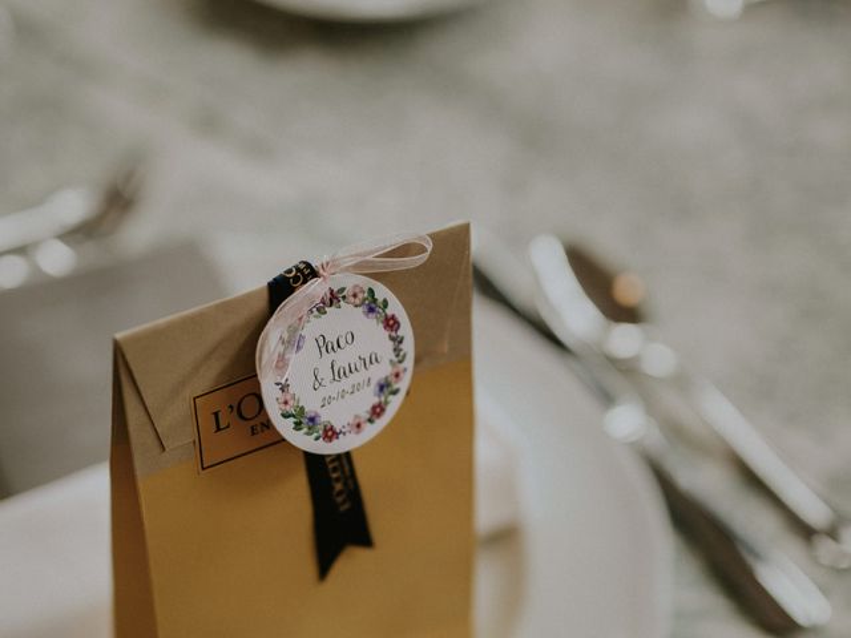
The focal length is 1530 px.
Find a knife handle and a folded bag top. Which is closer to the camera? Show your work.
Knife handle: pixel (745, 564), depth ≈ 50.6 cm
Folded bag top: pixel (241, 326), depth ≈ 36.2 cm
Depths: 36.2 < 50.6
Answer: folded bag top
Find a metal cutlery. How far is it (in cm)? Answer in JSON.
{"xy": [640, 429], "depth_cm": 54.8}
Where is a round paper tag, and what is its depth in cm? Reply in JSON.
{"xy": [343, 368], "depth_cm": 38.0}
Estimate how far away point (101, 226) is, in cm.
62.4
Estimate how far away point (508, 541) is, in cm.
49.6
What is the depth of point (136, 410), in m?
0.36
